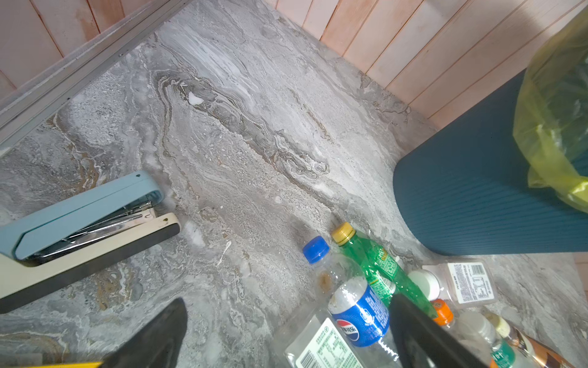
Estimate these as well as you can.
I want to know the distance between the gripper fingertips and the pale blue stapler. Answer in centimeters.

Around 19.3 cm.

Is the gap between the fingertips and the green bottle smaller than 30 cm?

Yes.

